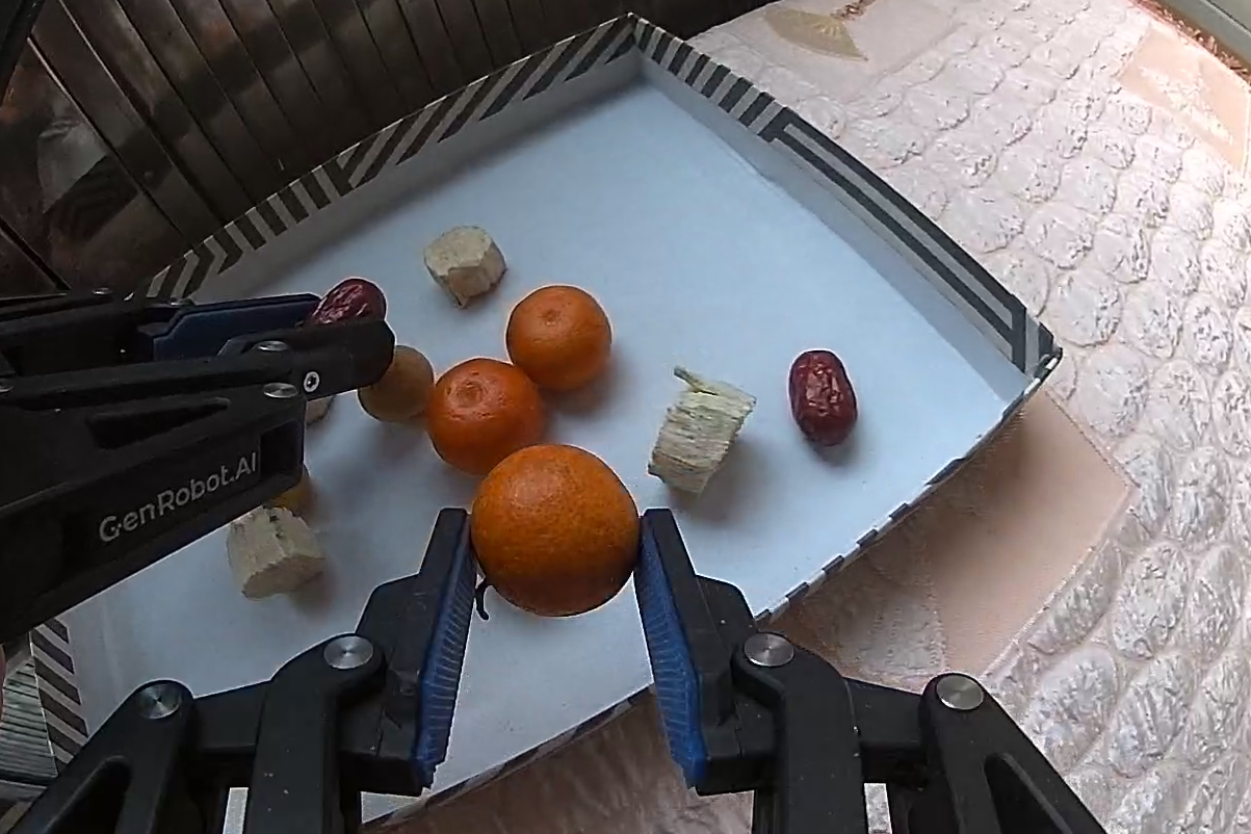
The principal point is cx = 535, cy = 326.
Report x, y, z in centimetres for the dark red date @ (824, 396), relative to the camera, with axes x right, y down, z forward. Answer: 7.8, 0.8, 16.7
Relative to the camera, what is the 3D location of the mandarin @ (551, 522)? Give three values in centimetres along the axes x right, y down, z forward. Answer: 0.2, 2.6, 10.6
